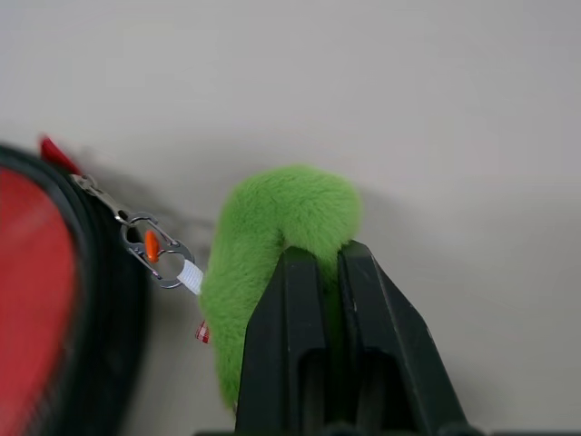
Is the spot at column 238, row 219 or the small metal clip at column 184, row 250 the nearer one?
The spot at column 238, row 219.

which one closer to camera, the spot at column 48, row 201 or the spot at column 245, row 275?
The spot at column 245, row 275.

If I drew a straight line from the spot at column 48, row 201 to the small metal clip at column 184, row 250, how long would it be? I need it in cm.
5.1 centimeters.

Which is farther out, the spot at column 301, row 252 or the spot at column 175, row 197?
The spot at column 175, row 197.

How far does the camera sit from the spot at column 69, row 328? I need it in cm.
10.4 centimeters.

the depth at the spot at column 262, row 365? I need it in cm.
6.1 centimeters.

